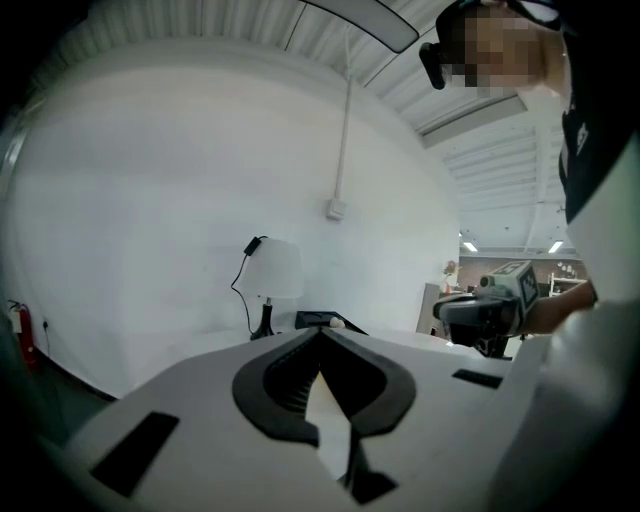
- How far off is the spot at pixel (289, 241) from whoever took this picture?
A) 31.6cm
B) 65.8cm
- B
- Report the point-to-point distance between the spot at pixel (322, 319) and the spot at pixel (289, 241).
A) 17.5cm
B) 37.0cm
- B
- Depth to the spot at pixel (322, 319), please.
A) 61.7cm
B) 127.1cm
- A
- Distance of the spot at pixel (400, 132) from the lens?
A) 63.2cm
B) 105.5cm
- B
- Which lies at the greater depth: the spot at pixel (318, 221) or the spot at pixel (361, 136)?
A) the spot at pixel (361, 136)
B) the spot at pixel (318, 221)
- A
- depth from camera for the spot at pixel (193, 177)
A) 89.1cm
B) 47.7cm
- B
